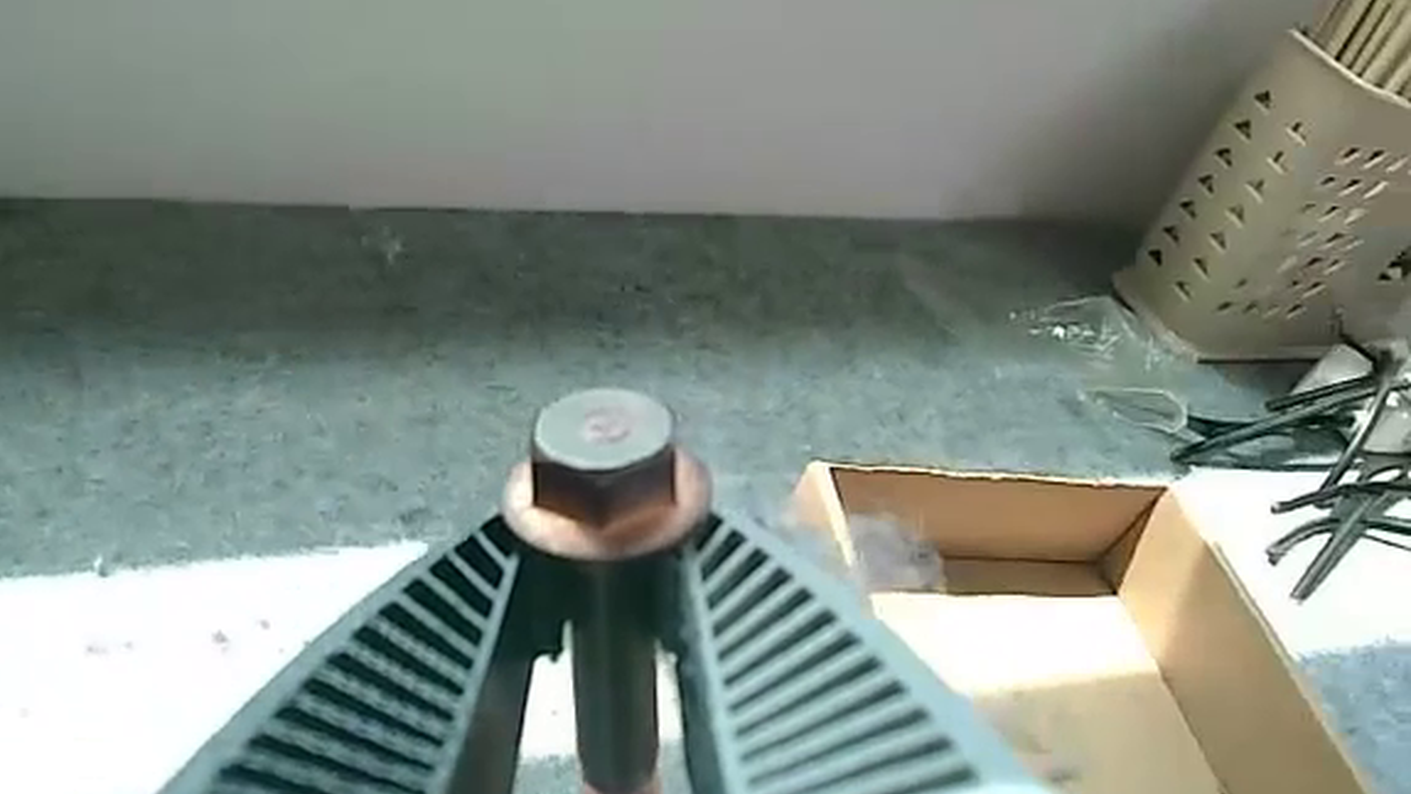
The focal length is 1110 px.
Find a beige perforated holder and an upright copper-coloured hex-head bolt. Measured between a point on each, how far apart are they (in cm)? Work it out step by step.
Beige perforated holder: at (1289, 207), depth ≈ 54.5 cm
Upright copper-coloured hex-head bolt: at (605, 468), depth ≈ 11.6 cm
Offset across the image ≈ 33.7 cm
Depth offset = 54.5 − 11.6 = 42.9 cm
Distance = √(offset across the image² + depth offset²) = √(33.7² + 42.9²) = 54.6 cm
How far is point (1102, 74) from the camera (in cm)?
58.1
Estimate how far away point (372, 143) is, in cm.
48.1
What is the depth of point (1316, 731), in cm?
34.8
